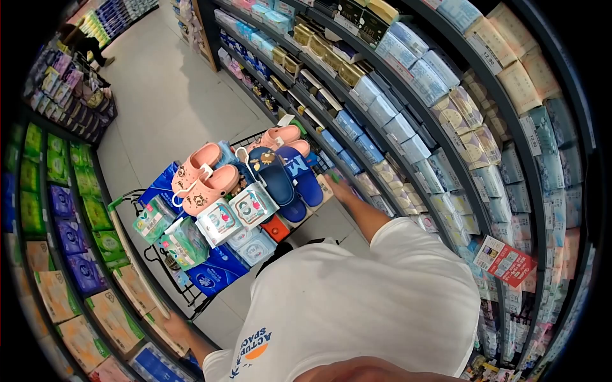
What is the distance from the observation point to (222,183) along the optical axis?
1.806ft

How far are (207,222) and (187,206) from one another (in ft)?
0.303

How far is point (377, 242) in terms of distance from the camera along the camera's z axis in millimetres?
377

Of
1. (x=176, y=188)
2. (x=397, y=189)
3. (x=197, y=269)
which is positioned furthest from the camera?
(x=397, y=189)

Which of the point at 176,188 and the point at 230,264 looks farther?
the point at 230,264

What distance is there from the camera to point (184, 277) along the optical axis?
0.521 meters

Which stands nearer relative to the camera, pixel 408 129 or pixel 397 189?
pixel 408 129

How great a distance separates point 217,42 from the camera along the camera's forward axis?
3.813 ft

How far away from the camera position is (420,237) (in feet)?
0.976

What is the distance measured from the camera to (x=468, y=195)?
1.589 ft

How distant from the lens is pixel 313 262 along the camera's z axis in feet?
1.287

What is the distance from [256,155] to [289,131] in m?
0.202

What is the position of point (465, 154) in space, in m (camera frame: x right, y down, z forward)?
(0.481, -0.130, 0.414)

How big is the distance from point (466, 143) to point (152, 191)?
1.011 meters

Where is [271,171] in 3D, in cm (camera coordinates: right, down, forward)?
(-9.5, -8.5, 60.8)

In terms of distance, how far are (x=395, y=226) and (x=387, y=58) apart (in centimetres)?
47.1

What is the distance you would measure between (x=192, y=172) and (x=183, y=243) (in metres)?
0.211

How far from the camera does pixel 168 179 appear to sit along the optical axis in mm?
543

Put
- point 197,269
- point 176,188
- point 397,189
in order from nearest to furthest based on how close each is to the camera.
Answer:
point 176,188
point 197,269
point 397,189

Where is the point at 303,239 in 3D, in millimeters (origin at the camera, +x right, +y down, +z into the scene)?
(15, 380, 1826)

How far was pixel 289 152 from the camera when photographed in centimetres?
67.5

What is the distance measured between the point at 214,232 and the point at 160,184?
278 millimetres
